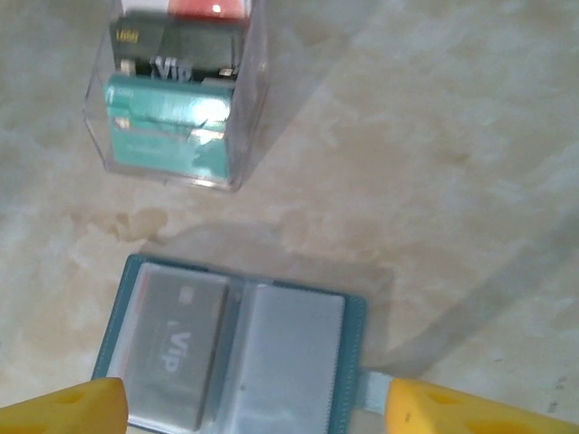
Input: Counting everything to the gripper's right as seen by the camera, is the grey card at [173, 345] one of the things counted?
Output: no
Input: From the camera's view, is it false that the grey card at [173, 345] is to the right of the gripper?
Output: yes
